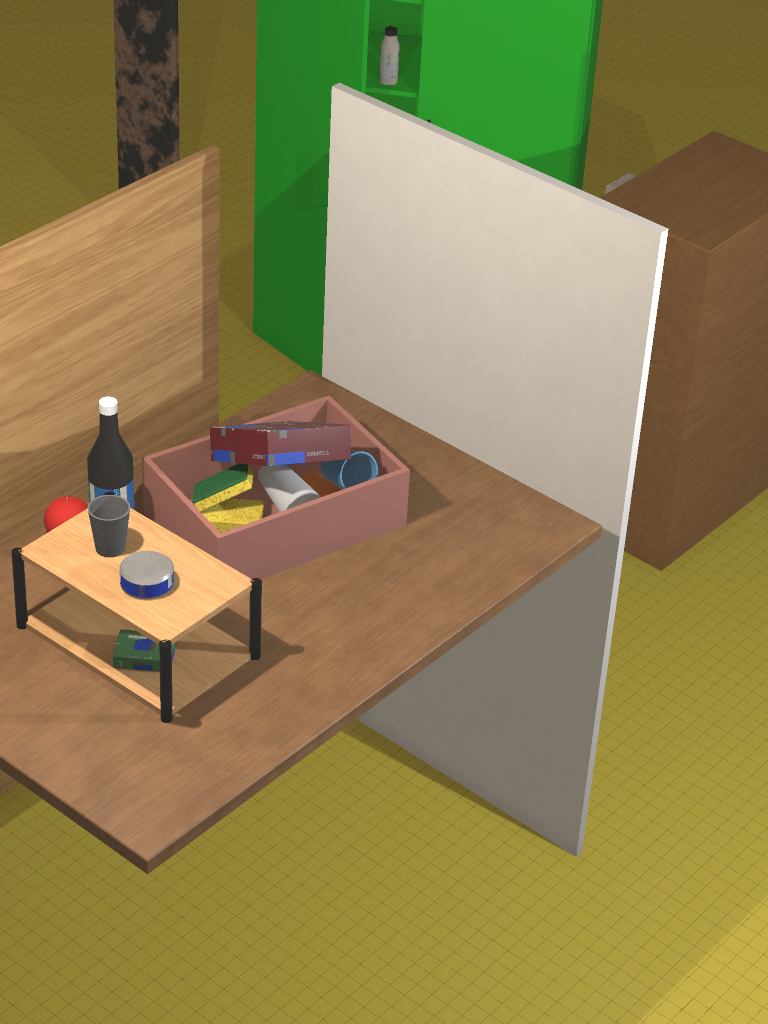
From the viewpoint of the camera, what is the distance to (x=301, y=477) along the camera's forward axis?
4.001 metres

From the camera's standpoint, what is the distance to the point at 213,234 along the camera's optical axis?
438.2 centimetres

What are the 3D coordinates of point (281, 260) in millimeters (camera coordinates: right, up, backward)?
(-260, 639, -5808)

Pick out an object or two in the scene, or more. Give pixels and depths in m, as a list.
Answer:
- can [146, 574]: 3.561 m

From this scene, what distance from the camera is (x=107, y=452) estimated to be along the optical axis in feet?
12.364

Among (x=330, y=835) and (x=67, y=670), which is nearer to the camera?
(x=67, y=670)

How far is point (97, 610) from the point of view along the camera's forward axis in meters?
3.765

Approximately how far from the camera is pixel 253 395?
581.4 cm

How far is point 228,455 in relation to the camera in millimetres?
3918

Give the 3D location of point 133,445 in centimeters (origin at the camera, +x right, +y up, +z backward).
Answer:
(-49.0, 13.0, -447.6)

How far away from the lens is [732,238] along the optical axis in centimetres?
484.6

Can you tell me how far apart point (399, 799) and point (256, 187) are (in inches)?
71.43

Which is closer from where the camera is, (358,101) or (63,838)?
(358,101)

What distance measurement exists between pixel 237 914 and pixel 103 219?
1356mm

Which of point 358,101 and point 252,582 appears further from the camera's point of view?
point 358,101

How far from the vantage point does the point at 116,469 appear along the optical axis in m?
3.778

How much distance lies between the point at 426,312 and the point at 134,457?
708mm

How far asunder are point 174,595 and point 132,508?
0.323 m
